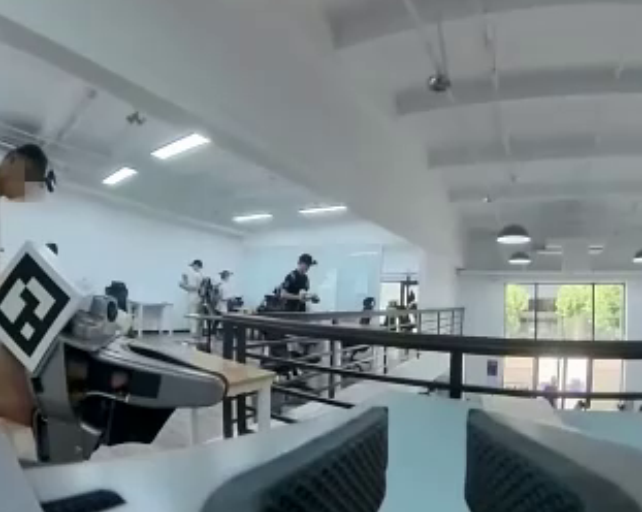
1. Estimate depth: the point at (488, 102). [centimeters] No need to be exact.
317 centimeters
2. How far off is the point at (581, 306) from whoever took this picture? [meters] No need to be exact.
4.47 meters
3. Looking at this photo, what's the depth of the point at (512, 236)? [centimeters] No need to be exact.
396 centimeters
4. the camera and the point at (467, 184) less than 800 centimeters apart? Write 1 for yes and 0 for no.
1
